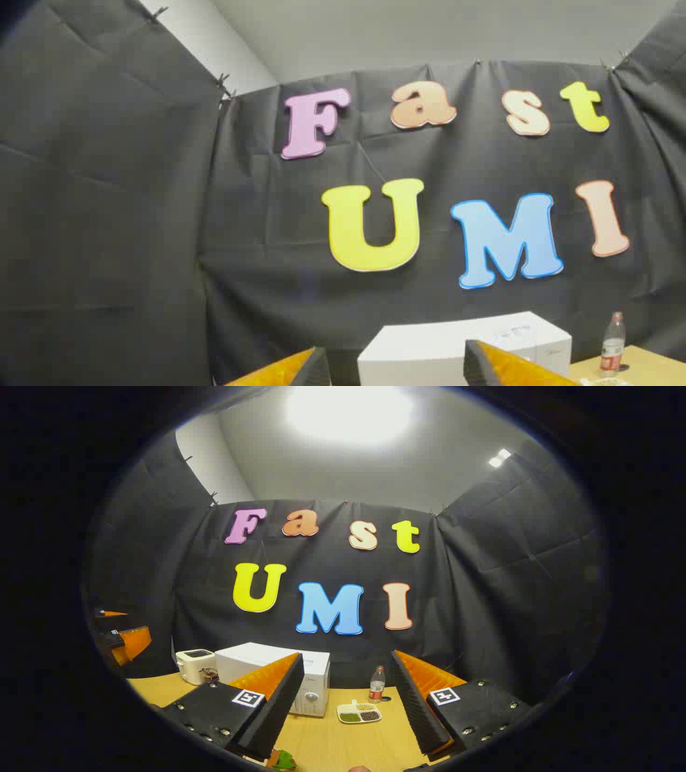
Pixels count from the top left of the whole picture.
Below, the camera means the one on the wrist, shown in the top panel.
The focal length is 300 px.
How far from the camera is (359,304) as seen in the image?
894 millimetres

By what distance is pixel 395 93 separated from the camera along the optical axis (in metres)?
1.22

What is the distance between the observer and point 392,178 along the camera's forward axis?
1053 millimetres

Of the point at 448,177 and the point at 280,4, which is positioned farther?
the point at 280,4

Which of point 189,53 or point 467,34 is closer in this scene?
point 189,53

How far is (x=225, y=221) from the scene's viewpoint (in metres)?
1.11

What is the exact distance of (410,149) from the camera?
1.09 meters

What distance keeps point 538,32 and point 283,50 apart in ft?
7.83

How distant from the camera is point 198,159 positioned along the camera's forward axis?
3.911ft

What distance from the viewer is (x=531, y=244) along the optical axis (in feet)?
2.72

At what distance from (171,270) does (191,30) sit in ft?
6.60

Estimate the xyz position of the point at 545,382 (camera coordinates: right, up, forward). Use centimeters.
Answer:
(7.5, -8.3, 7.2)

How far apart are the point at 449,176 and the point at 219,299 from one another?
99.4 centimetres

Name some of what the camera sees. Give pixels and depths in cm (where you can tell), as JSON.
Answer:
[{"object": "white microwave", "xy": [435, 380], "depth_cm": 45.2}, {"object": "water bottle", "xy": [611, 345]}]

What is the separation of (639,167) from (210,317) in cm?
190.5

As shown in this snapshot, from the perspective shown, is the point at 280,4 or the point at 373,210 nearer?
the point at 373,210

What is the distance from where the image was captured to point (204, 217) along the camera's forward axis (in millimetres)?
1139

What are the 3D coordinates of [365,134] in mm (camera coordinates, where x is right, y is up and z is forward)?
(86, 265, 1168)
